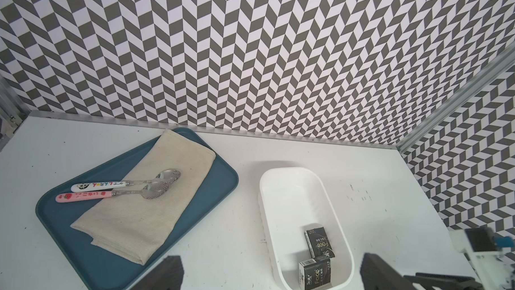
the beige cloth at pixel (128, 224) L-R distance from jaws: left: 23.9 centimetres
left or right from the fingertips to the blue tray at pixel (108, 273): left
the blue tray at pixel (108, 273) along-axis offset from fingertips: 13.0 centimetres
